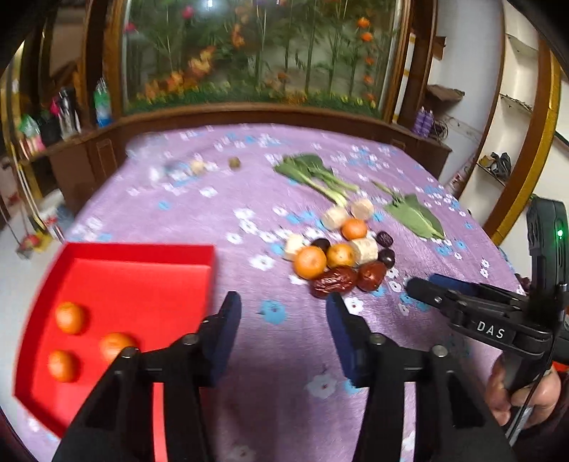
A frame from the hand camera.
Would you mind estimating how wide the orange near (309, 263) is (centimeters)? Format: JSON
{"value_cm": 3.4}
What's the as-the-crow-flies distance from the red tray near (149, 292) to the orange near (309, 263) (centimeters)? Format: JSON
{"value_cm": 17.6}
